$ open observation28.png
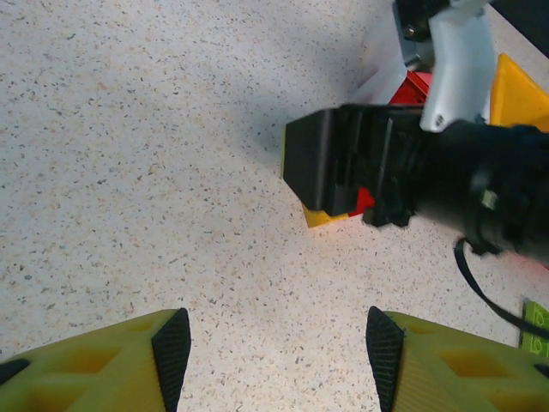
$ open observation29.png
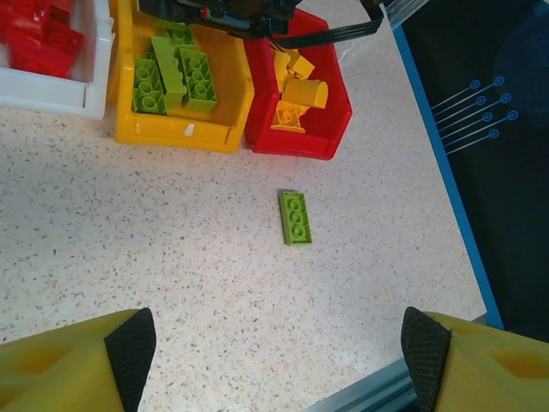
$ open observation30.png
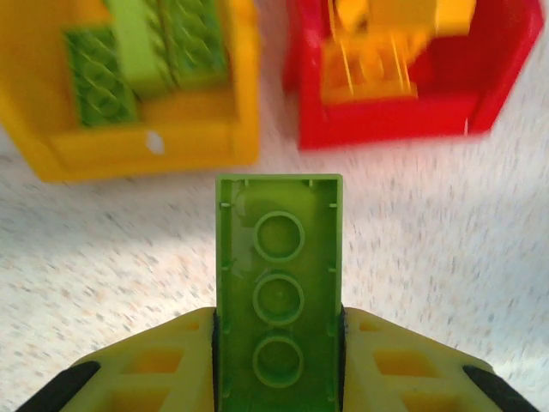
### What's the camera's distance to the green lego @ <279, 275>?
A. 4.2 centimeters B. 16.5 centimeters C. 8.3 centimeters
C

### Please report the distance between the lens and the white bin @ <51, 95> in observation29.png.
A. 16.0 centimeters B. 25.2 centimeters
B

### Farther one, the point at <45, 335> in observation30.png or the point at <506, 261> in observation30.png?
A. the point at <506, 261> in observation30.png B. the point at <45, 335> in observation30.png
A

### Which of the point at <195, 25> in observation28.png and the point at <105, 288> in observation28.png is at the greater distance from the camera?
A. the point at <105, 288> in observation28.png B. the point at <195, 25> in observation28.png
B

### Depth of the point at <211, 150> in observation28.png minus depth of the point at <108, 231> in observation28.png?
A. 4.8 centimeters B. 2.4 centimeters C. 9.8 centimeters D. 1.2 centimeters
A

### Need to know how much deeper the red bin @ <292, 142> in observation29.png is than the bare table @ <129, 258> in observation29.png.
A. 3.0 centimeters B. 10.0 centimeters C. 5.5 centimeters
B

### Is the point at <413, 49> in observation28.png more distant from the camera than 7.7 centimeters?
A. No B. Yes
B

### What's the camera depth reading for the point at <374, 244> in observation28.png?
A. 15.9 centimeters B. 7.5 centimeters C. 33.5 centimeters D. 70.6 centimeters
C

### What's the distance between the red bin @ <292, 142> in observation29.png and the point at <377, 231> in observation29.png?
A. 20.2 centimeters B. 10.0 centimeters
A

